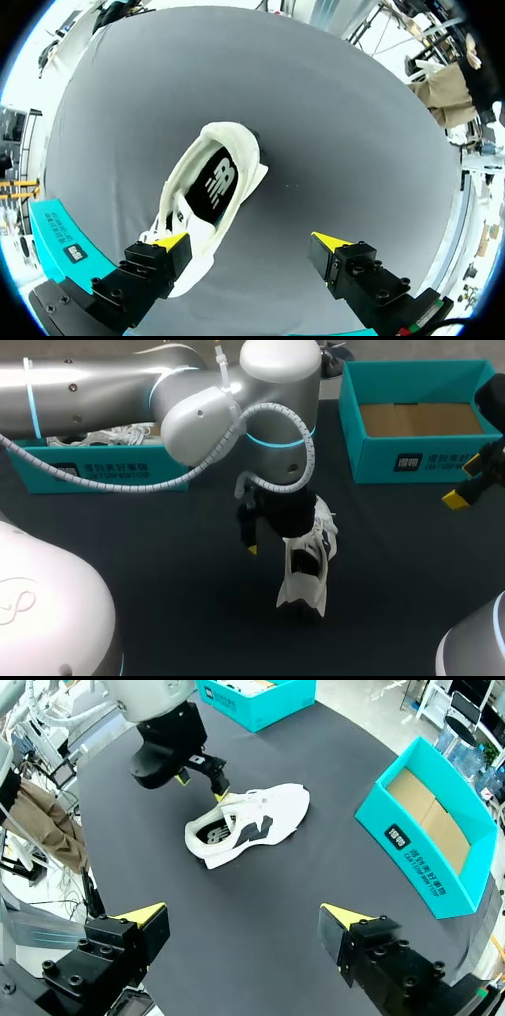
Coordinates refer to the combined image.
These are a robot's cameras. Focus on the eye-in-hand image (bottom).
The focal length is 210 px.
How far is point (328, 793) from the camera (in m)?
0.50
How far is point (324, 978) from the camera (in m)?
0.33
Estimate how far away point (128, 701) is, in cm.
16.1
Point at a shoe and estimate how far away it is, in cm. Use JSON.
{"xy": [249, 822], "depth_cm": 40.6}
